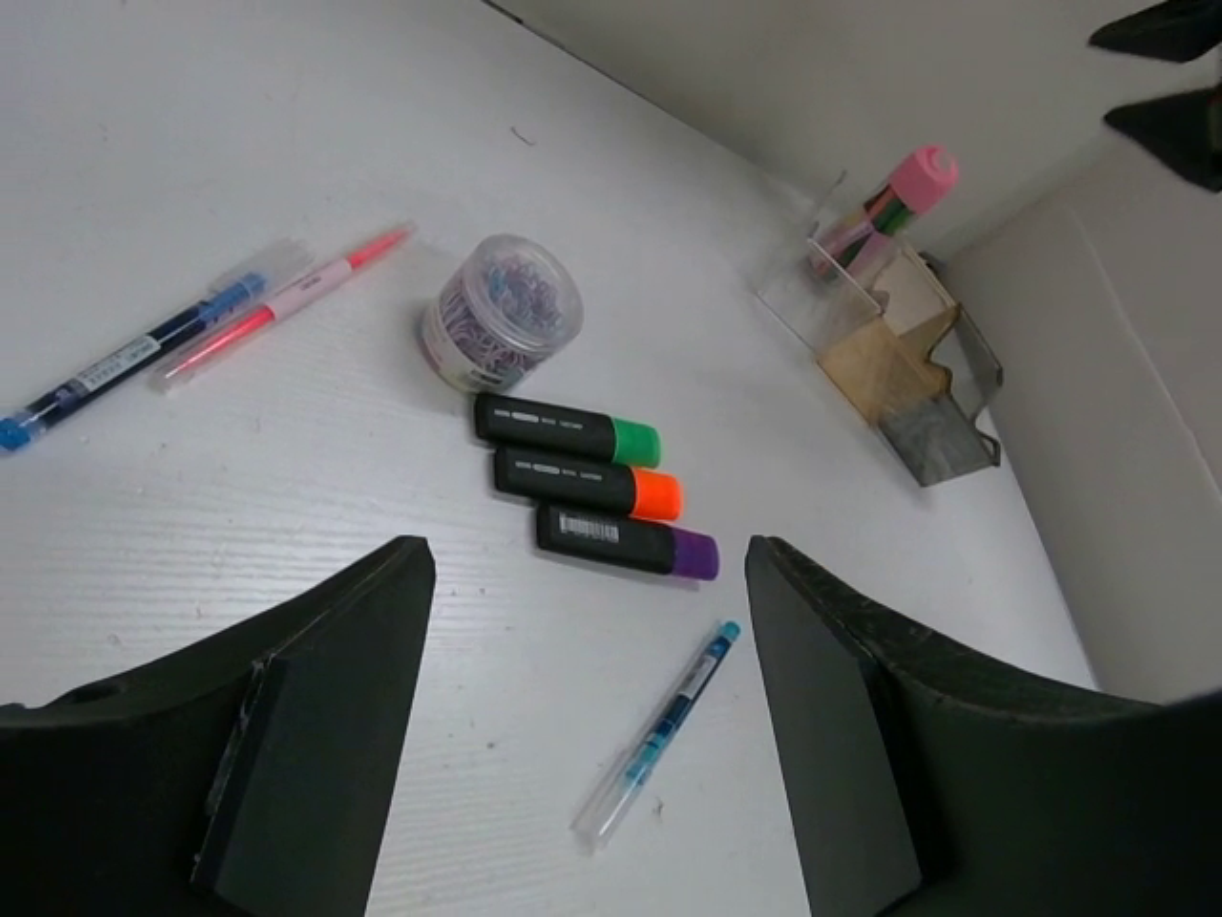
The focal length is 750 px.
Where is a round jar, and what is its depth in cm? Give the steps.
Location: (501, 312)
Edges: (440, 377), (558, 260)
Apparent size = sqrt((558 - 440)^2 + (377 - 260)^2) = 166 px
Real size ≈ 7.8 cm
Distance from the camera = focal length * real size / apparent size = 750 * 7.8 / 166 = 35.2 cm
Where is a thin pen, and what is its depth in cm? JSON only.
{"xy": [659, 734], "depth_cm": 33.7}
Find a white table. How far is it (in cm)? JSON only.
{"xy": [287, 516], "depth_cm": 27.7}
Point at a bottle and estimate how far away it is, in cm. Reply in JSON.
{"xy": [923, 176], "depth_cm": 56.2}
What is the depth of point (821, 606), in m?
0.101
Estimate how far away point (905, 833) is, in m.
0.068
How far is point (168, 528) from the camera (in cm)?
25.0
